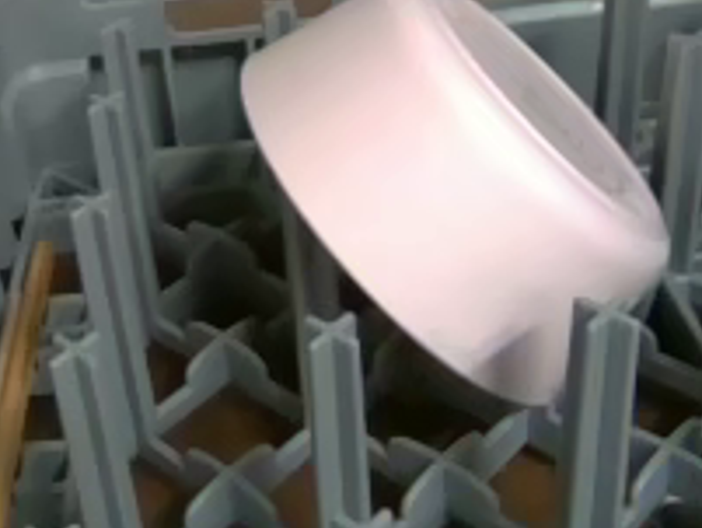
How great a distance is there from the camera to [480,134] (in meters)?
0.270

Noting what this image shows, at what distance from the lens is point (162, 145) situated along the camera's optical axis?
1.463 feet

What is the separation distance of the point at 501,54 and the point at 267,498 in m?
0.130

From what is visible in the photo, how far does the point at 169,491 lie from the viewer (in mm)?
313

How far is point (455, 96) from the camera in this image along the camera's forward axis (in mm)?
272

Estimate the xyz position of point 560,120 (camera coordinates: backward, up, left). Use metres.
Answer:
(-0.306, 0.037, -0.051)

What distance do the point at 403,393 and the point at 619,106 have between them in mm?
149

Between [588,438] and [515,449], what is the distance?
2.52 inches

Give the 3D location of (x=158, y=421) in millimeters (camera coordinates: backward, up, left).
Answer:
(-326, -45, 55)

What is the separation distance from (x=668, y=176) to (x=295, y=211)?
0.136 meters

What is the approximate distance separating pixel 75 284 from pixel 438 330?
6.49 inches

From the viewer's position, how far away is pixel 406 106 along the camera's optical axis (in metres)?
0.272

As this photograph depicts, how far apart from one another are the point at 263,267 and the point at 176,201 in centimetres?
5.2

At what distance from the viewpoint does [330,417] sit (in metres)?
0.246

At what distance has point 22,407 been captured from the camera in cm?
32.4

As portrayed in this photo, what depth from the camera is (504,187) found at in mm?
269

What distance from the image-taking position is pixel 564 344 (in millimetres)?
286

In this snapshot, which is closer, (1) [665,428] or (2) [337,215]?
(2) [337,215]

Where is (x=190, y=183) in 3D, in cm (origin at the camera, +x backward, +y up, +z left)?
(-42.8, 3.0, 6.0)
